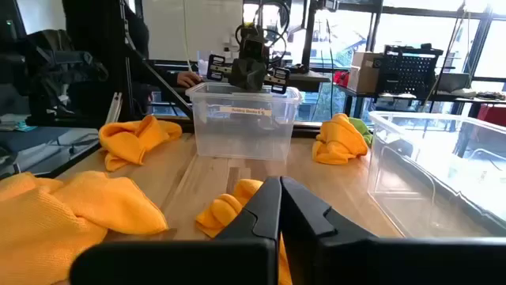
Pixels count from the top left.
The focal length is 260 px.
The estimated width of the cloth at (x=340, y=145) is 12.2 centimeters.
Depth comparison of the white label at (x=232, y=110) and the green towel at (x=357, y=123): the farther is the green towel.
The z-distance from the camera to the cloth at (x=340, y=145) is 61.2 centimeters.
